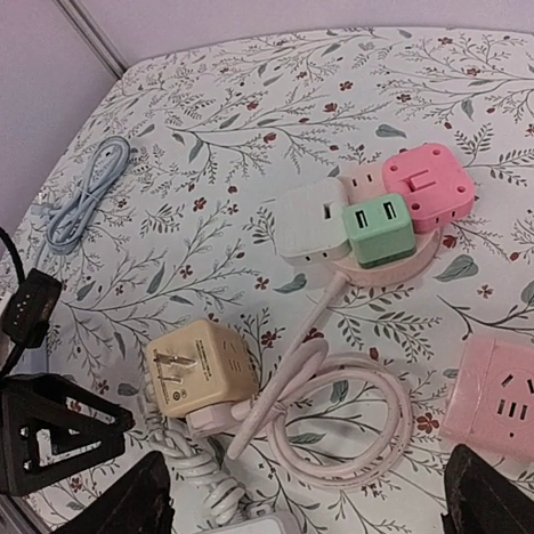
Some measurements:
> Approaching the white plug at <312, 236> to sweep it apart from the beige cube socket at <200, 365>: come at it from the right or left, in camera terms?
Left.
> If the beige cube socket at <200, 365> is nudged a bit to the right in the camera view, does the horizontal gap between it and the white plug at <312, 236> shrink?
Yes.
